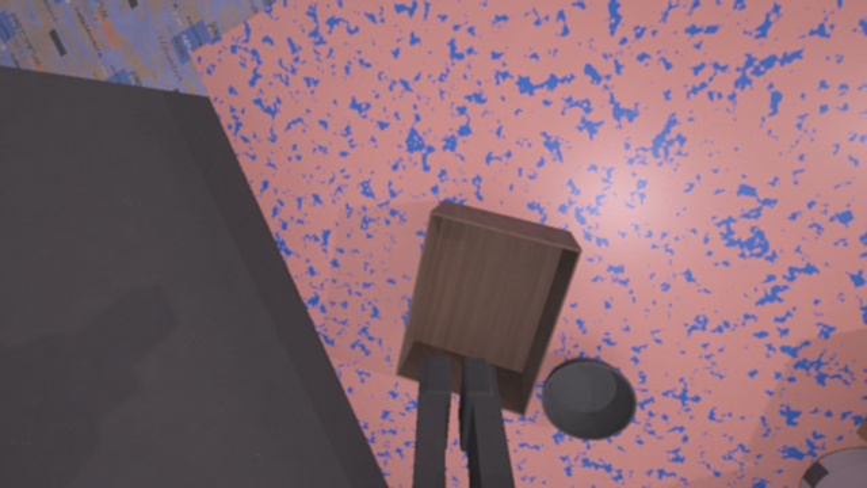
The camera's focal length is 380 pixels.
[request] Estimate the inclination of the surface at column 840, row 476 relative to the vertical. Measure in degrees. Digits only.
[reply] 0
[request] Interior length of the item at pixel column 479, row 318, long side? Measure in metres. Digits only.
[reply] 0.119
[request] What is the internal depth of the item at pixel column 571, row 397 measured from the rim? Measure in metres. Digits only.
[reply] 0.019
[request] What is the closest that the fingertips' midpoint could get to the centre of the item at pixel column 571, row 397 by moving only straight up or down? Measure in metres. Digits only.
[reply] 0.128
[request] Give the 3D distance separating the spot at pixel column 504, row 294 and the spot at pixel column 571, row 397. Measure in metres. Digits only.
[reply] 0.098
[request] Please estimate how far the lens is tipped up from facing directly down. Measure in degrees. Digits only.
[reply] 19
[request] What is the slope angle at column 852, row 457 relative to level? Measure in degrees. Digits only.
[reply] 90
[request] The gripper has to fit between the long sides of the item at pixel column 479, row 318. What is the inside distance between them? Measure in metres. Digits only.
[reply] 0.090
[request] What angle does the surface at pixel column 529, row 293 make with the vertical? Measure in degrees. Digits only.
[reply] 90
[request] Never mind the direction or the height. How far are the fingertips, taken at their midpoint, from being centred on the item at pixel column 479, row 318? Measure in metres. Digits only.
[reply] 0.031
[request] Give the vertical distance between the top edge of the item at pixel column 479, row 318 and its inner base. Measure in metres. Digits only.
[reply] 0.049
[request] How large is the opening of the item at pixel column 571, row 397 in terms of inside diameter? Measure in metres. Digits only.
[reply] 0.062
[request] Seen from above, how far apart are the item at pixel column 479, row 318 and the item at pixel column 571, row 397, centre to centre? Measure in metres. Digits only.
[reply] 0.106
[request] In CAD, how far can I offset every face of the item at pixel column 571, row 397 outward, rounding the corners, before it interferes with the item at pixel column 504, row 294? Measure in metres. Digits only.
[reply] 0.012
